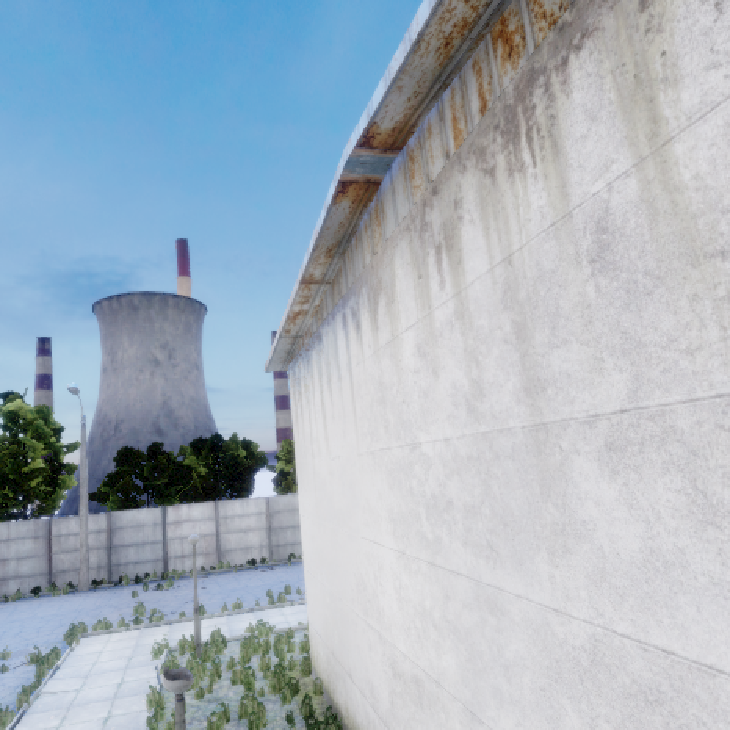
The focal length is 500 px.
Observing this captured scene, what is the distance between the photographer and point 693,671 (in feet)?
9.30

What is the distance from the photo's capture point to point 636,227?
310 centimetres

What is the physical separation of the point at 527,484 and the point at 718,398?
5.59ft

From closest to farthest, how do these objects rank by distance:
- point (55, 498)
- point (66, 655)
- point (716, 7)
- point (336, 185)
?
point (716, 7) < point (336, 185) < point (66, 655) < point (55, 498)

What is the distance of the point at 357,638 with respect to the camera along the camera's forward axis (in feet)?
28.1

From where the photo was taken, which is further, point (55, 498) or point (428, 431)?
point (55, 498)

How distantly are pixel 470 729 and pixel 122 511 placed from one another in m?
26.0

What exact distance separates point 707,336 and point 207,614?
63.6ft

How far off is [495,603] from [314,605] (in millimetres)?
8496

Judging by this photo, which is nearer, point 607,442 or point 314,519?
point 607,442

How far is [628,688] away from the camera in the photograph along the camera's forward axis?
3.23 metres

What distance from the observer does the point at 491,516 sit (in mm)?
4609

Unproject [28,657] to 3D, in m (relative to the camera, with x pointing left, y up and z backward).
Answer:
(10.71, -9.30, -14.73)

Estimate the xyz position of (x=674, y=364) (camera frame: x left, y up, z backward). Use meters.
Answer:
(-1.66, 0.00, -2.90)

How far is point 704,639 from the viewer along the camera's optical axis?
2.77 m

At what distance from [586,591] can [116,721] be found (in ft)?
38.5

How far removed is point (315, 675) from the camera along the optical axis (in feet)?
39.3

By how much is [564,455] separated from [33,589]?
2895 cm

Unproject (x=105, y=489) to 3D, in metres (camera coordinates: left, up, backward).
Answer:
(15.49, -7.43, -28.24)

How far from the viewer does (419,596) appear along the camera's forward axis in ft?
20.1

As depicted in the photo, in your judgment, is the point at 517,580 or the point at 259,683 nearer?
the point at 517,580

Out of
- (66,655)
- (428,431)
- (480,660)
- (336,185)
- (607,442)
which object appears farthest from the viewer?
(66,655)

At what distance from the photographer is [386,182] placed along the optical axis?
6684 mm
